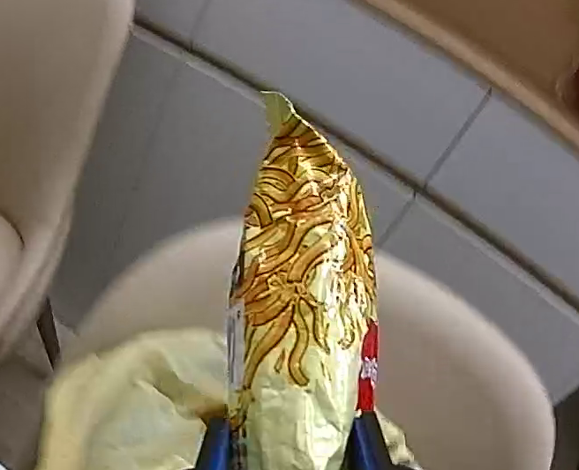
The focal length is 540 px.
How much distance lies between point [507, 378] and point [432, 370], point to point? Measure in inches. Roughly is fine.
2in

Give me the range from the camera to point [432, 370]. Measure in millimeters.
358mm

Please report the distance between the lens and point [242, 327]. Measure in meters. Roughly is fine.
0.12m

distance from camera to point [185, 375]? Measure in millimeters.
284mm

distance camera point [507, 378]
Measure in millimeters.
360mm

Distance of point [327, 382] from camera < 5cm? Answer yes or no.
no

